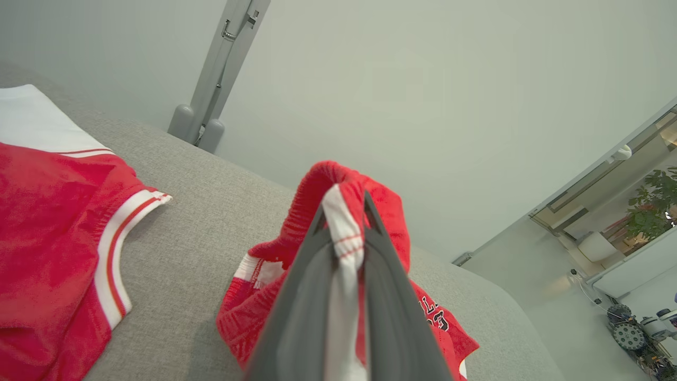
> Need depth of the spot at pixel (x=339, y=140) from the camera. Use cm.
~64.0 centimeters
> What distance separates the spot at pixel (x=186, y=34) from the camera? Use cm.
~47.3 centimeters
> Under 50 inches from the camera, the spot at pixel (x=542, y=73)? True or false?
true
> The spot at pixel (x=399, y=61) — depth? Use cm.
~53.7 centimeters
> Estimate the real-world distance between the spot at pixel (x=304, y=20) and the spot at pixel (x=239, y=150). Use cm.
~33.1 centimeters
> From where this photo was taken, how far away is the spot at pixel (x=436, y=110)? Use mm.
~608 millimeters
